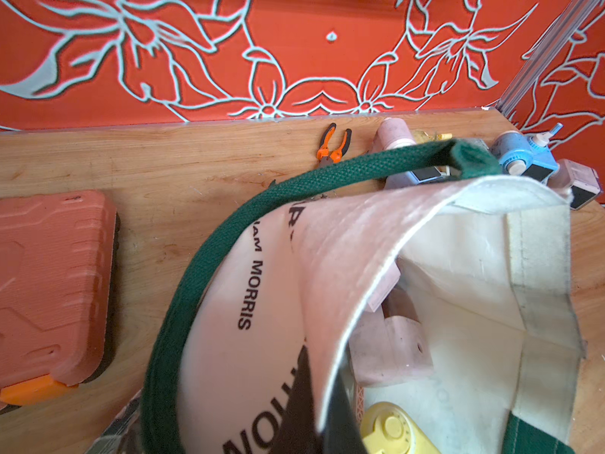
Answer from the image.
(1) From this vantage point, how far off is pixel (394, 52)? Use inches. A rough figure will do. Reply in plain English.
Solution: In camera coordinates, pixel (394, 52) has a depth of 20 inches.
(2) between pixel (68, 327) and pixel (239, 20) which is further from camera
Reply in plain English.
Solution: Of the pair pixel (68, 327) and pixel (239, 20), the one farther out is pixel (239, 20).
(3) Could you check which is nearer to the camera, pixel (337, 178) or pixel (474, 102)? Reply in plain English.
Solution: Of pixel (337, 178) and pixel (474, 102), the lower depth value goes to pixel (337, 178).
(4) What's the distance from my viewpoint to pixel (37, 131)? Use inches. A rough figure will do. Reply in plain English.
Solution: The z-distance from the camera to pixel (37, 131) is 16 inches.
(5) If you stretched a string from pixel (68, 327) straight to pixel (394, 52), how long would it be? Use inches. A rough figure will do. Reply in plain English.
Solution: In the real scene, pixel (68, 327) and pixel (394, 52) are separated by 25 inches, point to point.
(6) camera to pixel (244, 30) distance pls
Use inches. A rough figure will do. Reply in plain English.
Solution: The range from the camera to pixel (244, 30) is 16 inches.
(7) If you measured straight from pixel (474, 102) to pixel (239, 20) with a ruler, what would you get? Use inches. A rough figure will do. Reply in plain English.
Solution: The distance separating pixel (474, 102) and pixel (239, 20) is roughly 25 inches.
